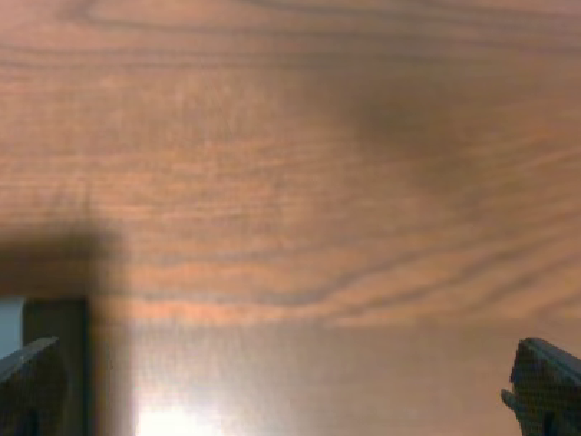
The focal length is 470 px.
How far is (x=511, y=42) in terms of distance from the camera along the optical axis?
1.161 ft

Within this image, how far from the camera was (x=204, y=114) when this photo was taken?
1.142ft

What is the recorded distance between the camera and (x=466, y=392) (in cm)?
31.5

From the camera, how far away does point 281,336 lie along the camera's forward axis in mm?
322

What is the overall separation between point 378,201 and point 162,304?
169mm

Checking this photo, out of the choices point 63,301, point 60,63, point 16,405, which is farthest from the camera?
point 60,63

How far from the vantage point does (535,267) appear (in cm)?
32.7

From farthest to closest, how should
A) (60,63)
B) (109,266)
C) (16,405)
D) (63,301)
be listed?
(60,63) > (109,266) > (63,301) > (16,405)

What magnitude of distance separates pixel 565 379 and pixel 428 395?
25.7 cm

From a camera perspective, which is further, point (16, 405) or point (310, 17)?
point (310, 17)

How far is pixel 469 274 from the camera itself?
32.7 centimetres

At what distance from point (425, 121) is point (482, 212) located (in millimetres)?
79

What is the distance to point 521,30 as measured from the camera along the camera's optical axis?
1.165 feet

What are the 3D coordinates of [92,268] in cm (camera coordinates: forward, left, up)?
(33.1, 14.1, -3.6)

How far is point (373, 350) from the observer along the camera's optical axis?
320mm

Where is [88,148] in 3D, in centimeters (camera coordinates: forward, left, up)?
(34.5, 15.1, 5.2)

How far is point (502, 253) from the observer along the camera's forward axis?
1.080 ft

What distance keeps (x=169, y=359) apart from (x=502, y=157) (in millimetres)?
278

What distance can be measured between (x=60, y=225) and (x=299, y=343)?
0.191m

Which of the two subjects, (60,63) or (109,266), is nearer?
(109,266)

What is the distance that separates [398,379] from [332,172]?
0.150 meters

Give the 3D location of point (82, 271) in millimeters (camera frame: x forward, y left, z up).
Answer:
(330, 148, -38)

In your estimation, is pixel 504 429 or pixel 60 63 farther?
pixel 60 63
